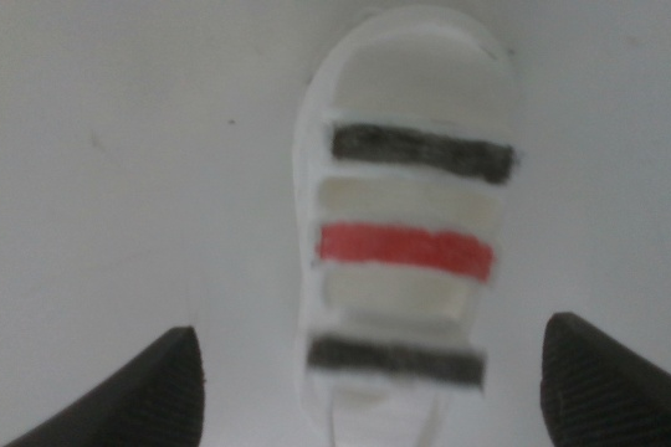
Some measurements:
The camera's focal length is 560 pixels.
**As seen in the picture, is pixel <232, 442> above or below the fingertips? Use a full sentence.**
Pixel <232, 442> appears below the fingertips in the picture.

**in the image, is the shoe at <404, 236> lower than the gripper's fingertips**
No.

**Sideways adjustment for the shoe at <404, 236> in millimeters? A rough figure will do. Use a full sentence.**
To be in line with the shoe at <404, 236>, the fingertips should slide 5 mm to the right.

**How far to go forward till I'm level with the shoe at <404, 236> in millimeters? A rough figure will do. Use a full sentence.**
Measured along the approach axis, the fingertips are short of the shoe at <404, 236> by 13 mm.

